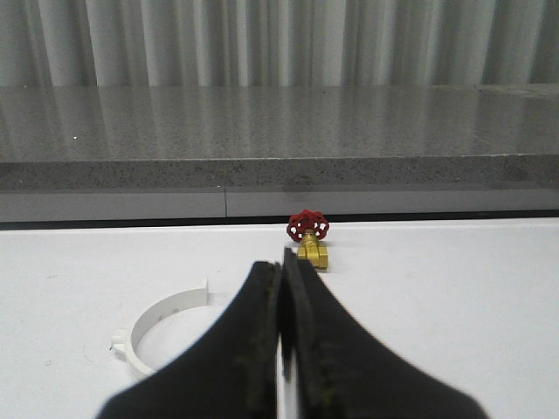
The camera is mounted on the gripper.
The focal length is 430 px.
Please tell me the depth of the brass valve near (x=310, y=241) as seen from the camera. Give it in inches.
The camera is 19.4 in from the brass valve near (x=310, y=241).
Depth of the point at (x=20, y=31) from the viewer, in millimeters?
Approximately 1032 mm.
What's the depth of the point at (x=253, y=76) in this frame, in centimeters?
Estimated at 102.2 cm.
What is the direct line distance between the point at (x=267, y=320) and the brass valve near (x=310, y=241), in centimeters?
I'd say 41.1 cm.
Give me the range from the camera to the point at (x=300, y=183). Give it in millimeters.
571 mm, roughly.
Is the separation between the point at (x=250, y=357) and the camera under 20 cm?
Yes.
